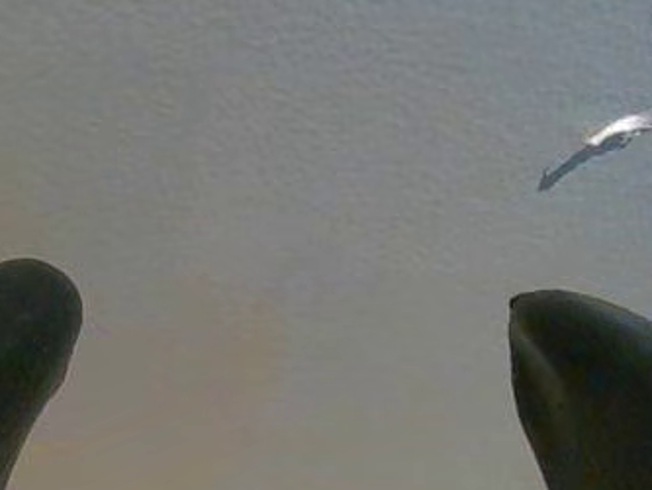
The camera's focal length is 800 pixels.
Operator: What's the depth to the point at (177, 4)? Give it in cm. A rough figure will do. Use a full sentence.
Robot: The range from the camera to the point at (177, 4) is 15 centimeters.
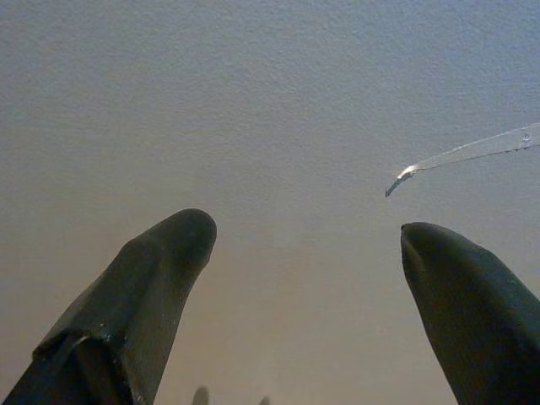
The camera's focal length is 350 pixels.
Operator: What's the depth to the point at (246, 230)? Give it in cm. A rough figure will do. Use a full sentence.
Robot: The range from the camera to the point at (246, 230) is 22 centimeters.
